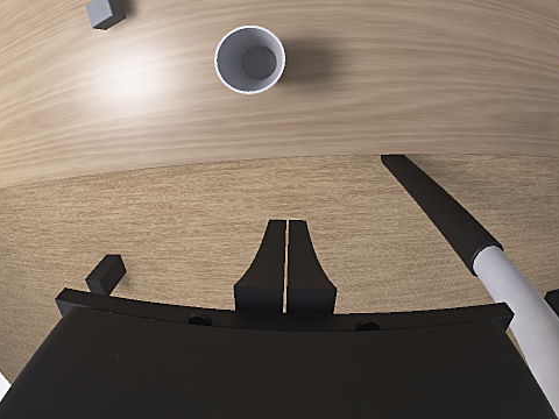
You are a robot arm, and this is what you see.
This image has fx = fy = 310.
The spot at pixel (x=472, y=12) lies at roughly 0.36 m from the camera.
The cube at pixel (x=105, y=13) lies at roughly 0.35 m from the camera.
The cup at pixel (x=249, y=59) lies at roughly 0.42 m from the camera.
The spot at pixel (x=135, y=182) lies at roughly 1.35 m from the camera.
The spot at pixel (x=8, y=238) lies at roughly 1.58 m from the camera.
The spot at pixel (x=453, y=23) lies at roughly 0.37 m from the camera.
